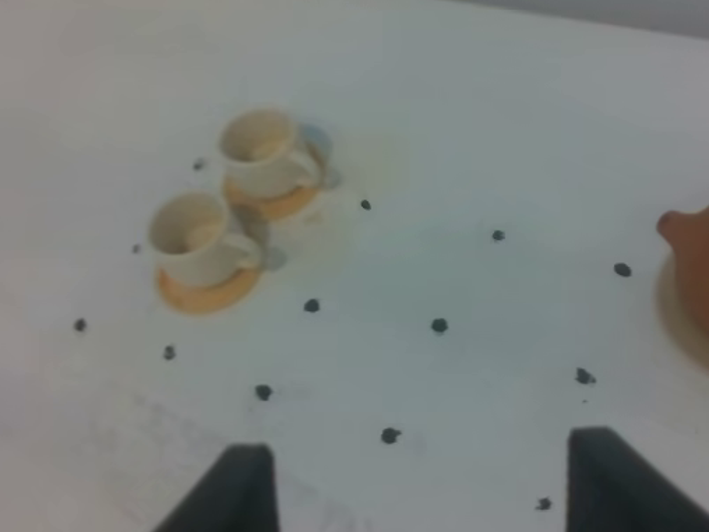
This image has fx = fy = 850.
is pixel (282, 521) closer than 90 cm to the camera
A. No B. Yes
B
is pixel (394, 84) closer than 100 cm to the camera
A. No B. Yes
B
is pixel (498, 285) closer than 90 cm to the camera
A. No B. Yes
B
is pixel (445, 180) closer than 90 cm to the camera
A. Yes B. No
A
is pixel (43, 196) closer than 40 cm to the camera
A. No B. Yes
A
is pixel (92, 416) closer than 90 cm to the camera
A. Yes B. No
A
